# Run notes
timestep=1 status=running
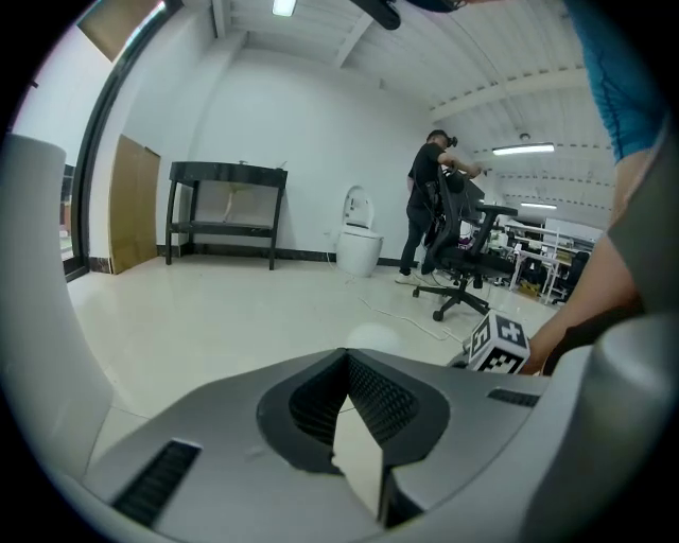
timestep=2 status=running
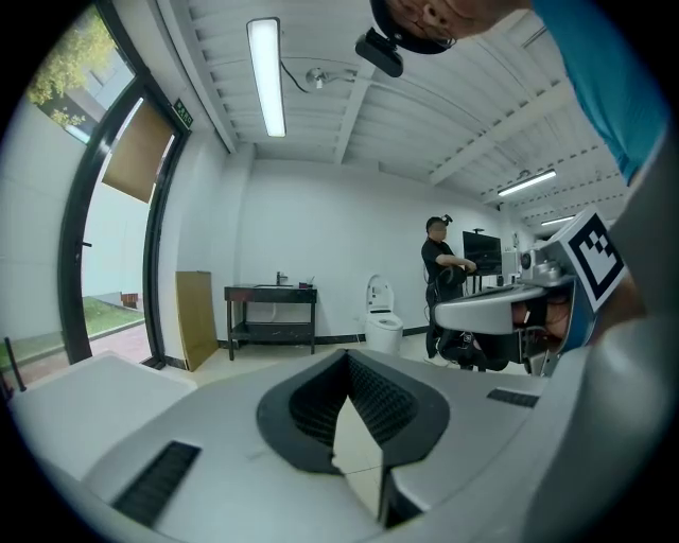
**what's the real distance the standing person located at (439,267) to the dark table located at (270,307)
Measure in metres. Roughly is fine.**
About 2.01 metres

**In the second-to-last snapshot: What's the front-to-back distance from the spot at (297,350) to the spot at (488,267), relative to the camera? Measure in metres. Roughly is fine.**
About 0.21 metres

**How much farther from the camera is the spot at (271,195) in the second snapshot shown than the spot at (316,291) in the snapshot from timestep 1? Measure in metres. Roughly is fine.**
0.93 metres

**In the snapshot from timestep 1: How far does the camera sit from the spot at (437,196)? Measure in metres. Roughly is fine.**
About 1.03 metres

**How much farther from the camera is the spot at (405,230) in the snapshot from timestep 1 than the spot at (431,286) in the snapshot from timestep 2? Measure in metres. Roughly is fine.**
1.03 metres

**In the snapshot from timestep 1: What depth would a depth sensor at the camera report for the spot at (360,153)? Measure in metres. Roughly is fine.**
About 1.75 metres

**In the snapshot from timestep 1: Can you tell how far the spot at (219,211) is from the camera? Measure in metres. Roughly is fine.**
About 1.36 metres

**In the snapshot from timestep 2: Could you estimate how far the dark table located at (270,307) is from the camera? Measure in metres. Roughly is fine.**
About 1.96 metres

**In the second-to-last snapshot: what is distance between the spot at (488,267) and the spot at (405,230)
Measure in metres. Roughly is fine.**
About 1.73 metres

